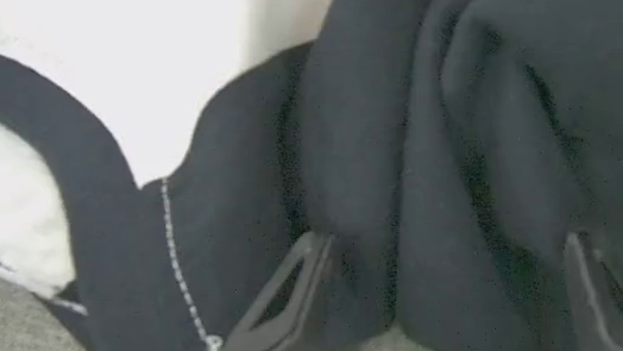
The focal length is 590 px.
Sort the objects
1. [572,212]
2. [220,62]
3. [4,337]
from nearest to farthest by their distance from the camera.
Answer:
[572,212], [220,62], [4,337]

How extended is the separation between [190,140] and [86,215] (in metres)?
0.024

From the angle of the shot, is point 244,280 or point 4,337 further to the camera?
point 4,337

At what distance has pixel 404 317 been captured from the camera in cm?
10.7

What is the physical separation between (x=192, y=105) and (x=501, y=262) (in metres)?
0.068

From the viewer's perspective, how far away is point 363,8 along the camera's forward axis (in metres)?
0.111

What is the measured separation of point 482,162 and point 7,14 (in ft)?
0.368

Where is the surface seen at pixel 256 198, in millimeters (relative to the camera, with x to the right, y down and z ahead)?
(-10, 4, 113)

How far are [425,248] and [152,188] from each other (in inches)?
2.13

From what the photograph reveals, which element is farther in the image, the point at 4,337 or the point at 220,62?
the point at 4,337

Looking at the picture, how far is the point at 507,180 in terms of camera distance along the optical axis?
0.101 m

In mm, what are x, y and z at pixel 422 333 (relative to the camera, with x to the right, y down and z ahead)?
(20, 29, 105)

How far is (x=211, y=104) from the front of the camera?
122 millimetres

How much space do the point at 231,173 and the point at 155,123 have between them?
0.98 inches

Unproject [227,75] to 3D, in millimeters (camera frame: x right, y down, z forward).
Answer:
(-16, -20, 124)

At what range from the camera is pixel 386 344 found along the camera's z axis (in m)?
0.121

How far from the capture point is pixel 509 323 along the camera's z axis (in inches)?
4.00

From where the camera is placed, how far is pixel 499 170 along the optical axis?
0.335 feet

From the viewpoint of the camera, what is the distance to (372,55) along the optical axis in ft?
0.361

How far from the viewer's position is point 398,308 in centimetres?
10.9

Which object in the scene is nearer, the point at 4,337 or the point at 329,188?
the point at 329,188

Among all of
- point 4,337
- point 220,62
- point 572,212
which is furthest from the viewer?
point 4,337

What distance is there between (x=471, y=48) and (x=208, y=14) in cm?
5.8
